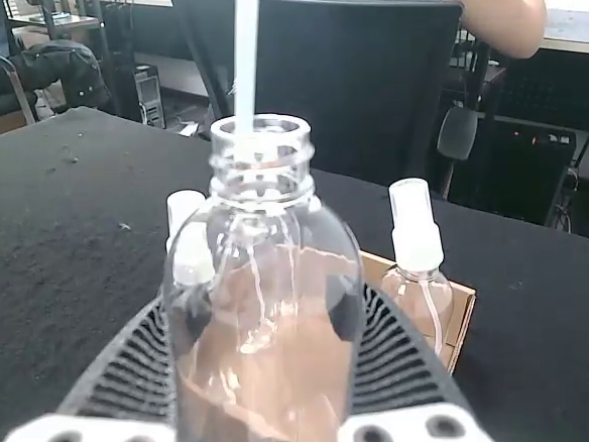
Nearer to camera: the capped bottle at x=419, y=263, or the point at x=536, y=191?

the capped bottle at x=419, y=263

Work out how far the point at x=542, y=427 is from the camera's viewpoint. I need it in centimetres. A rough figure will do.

27 cm

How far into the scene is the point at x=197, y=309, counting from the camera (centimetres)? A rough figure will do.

10 cm

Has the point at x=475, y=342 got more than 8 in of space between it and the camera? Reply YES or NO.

YES

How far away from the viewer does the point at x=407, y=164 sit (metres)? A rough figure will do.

0.73 m

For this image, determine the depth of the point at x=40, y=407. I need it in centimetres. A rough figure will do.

29 cm

